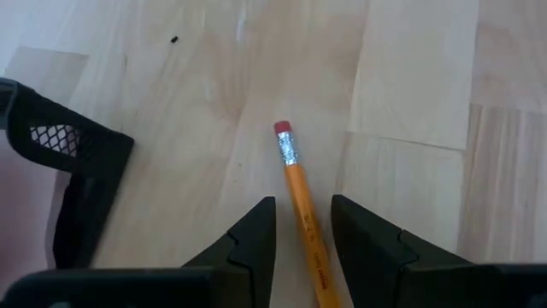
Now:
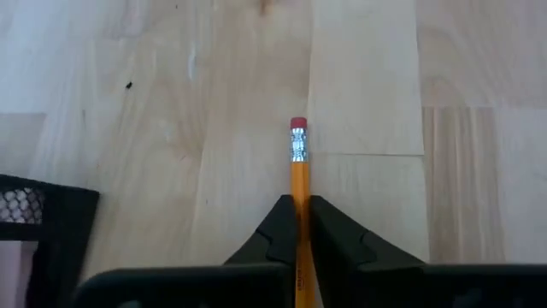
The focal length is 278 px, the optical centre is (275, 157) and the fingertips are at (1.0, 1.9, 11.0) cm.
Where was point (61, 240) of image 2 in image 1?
[93, 178]
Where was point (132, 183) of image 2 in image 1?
[167, 135]
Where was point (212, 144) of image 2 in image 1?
[251, 108]
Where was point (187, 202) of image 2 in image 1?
[220, 162]
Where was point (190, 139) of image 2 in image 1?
[230, 101]
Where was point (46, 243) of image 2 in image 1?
[81, 176]
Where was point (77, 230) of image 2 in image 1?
[109, 171]
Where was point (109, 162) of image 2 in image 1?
[147, 110]
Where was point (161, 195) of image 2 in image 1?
[195, 151]
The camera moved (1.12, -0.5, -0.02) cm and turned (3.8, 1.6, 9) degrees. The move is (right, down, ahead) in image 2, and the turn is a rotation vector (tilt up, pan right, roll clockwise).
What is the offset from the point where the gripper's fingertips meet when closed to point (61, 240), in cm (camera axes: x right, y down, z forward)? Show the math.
Same point in image 1: (93, 178)
Lens distortion: small
Without the rotation = (93, 178) rotated by (-3.8, -1.6, -9) degrees = (87, 227)
Parallax in x = 87 - 61 = 26 px
Pixels from centre = 87 - 275 = -188 px
Depth = (focal length * move right - pixels from centre * move ahead) / parallax = (278 * 1.12 - (-188) * (-0.02)) / 26 = (311.36 - 3.76) / 26 = 307.6 / 26 = 11.8 cm
Right of the camera ≈ -9.3 cm
Down from the camera ≈ 3.6 cm
Offset = (right, down, depth) - fingertips = (-9.3, 3.6, 11.8) - (1.0, 1.9, 11.0) = (-10.3, 1.7, 0.8) cm
Is that point where the fingertips would close? no
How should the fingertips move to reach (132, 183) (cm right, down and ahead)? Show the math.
Same point in image 1: (167, 135)
Lens distortion: small
Without the rotation = (167, 135) rotated by (-3.8, -1.6, -9) degrees = (157, 171)
Parallax in x = 157 - 132 = 25 px
Pixels from centre = 157 - 275 = -118 px
Depth = (focal length * move right - pixels from centre * move ahead) / parallax = (278 * 1.12 - (-118) * (-0.02)) / 25 = (311.36 - 2.36) / 25 = 309 / 25 = 12.4 cm
Right of the camera = (x - centre x) * depth / focal length = (132 - 275) * 12.4 / 278 = -6.4 cm
Down from the camera = (y - centre y) * depth / focal length = (183 - 157) * 12.4 / 278 = 1.2 cm
Offset = (right, down, depth) - fingertips = (-6.4, 1.2, 12.4) - (1.0, 1.9, 11.0) = (-7.4, -0.7, 1.4) cm
Is that point where the fingertips would close? no
